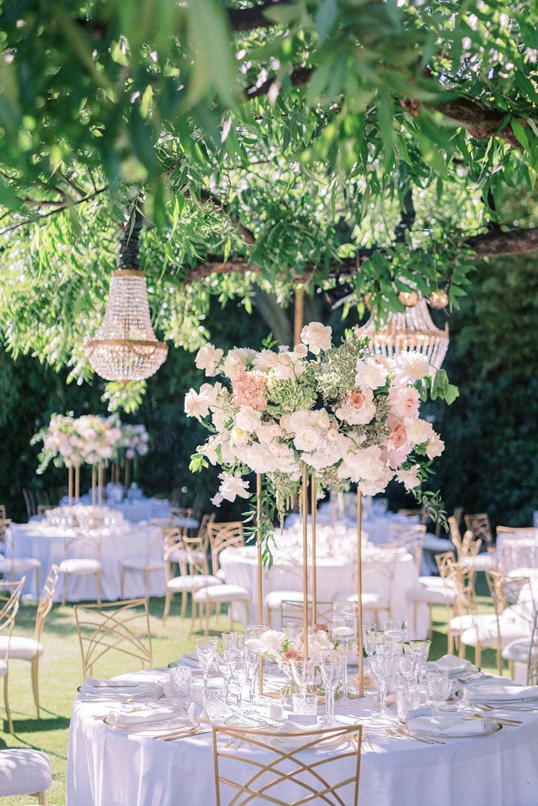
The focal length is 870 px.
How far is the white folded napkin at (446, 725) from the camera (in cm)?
279.9
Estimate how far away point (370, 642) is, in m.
3.191
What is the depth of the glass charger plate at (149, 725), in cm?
287.5
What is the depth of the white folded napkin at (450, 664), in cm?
363.1
